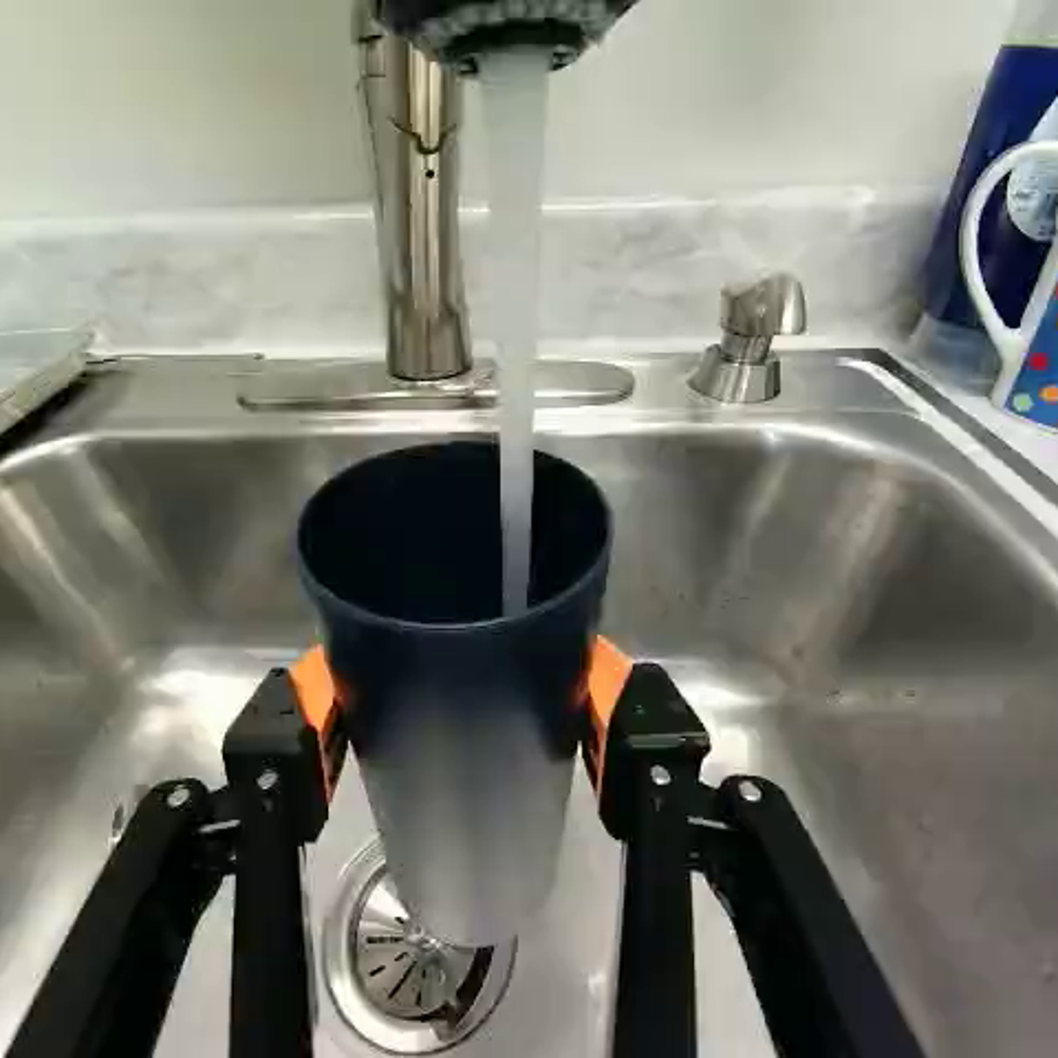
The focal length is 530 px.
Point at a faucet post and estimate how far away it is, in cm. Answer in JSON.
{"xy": [417, 243], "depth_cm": 26.5}
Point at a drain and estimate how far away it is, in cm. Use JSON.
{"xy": [413, 970], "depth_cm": 30.0}
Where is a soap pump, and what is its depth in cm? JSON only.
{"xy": [748, 333], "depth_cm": 30.4}
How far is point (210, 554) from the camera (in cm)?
38.1
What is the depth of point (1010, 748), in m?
0.222
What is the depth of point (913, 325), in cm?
37.7
